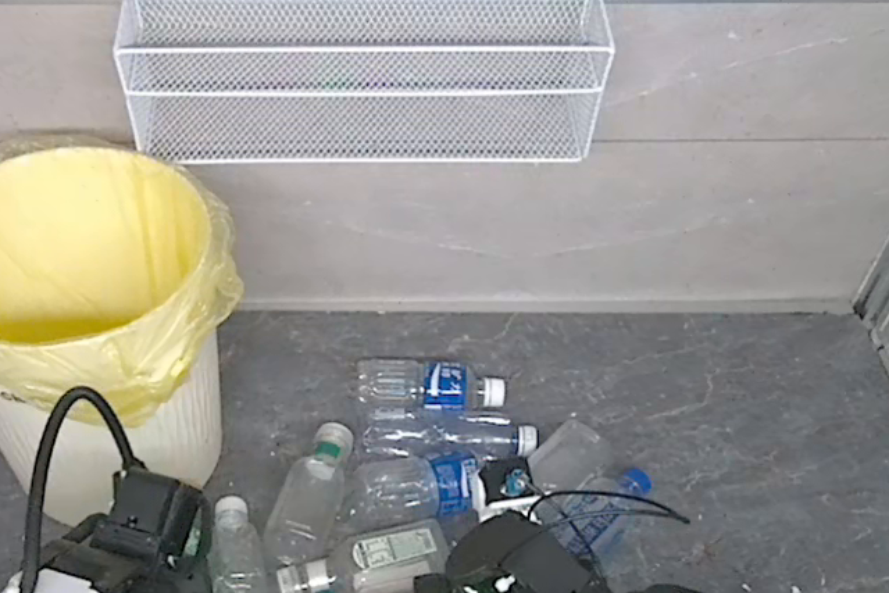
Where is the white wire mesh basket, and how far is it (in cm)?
(193, 60), 98.5 cm
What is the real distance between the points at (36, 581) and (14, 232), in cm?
44.5
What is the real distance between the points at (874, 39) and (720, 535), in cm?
51.6
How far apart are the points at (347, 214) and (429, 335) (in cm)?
17.5
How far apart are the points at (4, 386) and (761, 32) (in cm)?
79.2
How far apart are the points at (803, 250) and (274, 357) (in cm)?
64.4
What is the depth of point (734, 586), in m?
0.997
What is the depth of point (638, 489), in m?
1.031
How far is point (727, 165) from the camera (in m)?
1.112
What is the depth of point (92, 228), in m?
0.981
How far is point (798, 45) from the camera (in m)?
1.006
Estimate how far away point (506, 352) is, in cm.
119.8
